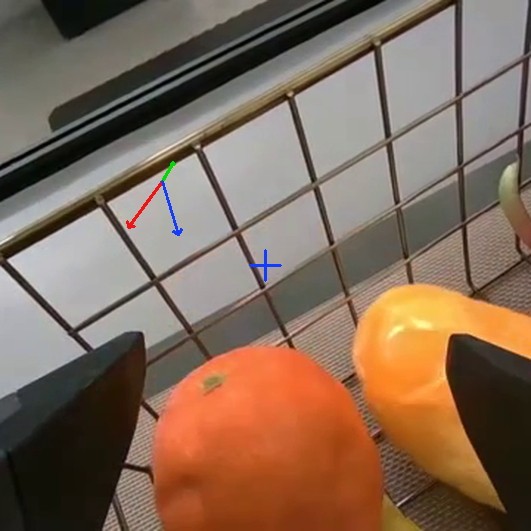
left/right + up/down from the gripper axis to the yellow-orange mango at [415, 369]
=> Right: 37 mm; down: 20 mm.
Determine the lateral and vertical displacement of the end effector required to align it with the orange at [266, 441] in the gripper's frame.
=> Left: 7 mm; down: 28 mm.
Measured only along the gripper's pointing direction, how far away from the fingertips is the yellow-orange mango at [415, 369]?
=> 25 mm.
